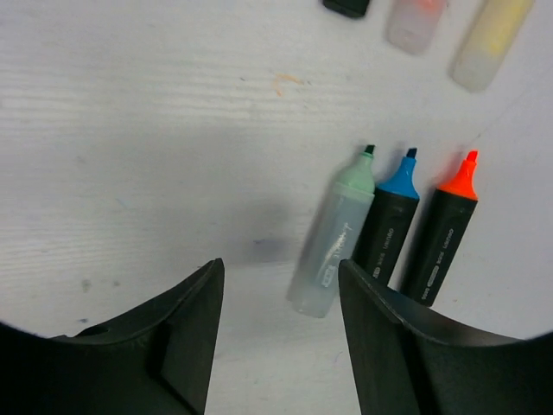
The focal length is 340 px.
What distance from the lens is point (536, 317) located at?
25.3cm

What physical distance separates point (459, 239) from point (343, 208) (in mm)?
78

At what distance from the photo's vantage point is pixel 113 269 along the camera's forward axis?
18.1 centimetres

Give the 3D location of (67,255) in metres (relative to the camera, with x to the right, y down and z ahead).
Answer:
(-0.112, 0.022, 0.174)

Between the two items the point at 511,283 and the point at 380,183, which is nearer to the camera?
the point at 380,183

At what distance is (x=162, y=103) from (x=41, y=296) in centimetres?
11.9

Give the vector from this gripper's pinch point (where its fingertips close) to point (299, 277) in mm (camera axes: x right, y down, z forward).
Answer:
(11, 21, 55)

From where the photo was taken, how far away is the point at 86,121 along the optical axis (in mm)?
163

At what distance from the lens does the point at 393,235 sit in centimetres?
19.7

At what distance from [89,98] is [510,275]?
283 mm

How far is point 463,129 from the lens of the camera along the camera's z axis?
0.206 m

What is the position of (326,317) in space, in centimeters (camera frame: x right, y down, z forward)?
(2.7, 6.6, 21.5)

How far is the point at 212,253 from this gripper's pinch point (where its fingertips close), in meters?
0.056

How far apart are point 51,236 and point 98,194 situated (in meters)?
0.032

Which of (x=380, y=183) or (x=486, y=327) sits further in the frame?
(x=486, y=327)

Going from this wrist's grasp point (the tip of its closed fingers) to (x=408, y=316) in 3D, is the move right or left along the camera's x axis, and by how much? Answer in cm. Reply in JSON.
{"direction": "right", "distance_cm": 3.3}

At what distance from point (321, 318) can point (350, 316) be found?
92mm

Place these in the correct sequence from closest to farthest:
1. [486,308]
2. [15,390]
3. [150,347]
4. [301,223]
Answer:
[15,390] < [150,347] < [301,223] < [486,308]

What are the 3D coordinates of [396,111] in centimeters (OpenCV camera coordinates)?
(6.5, -5.8, 19.4)

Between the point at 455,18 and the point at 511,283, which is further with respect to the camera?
the point at 511,283

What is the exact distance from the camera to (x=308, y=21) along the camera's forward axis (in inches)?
6.84

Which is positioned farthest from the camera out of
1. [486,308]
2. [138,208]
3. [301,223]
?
[486,308]

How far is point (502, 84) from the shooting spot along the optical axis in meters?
0.204

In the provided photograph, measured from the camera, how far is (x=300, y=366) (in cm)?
21.8

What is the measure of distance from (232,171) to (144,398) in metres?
0.132

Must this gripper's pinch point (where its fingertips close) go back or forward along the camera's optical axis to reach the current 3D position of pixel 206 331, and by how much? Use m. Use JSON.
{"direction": "back", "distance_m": 0.032}

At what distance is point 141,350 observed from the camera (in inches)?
2.46
